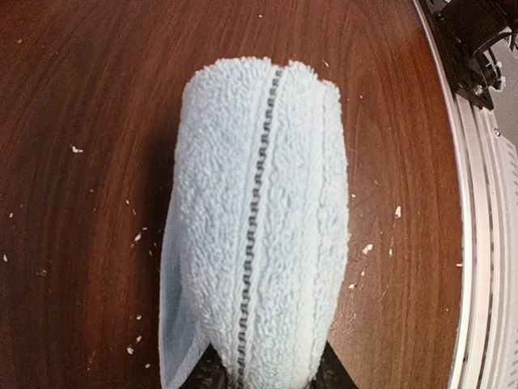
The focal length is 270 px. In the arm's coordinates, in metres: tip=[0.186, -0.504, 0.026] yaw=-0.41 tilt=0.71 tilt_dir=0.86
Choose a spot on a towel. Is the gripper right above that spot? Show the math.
Towel: at (256, 235)
Where the gripper would land: (268, 344)
Gap right in the image ≈ -0.012 m
Gap up in the image ≈ 0.037 m
Image right, in the arm's axes = (cos(yaw), sin(yaw)) = (cos(-0.41), sin(-0.41)) = (0.917, -0.399)
Image up, in the arm's axes = (-sin(yaw), cos(yaw)) = (0.399, 0.917)
Move = gap right × image right + gap up × image up = -0.012 × (0.917, -0.399) + 0.037 × (0.399, 0.917) = (0.004, 0.039) m
Goal = tip + move = (0.186, -0.504) + (0.004, 0.039) = (0.190, -0.465) m
Length of the move = √(0.004² + 0.039²) = 0.039 m
Lined up (within 0.02 m)? 0.039 ≥ 0.02, so no
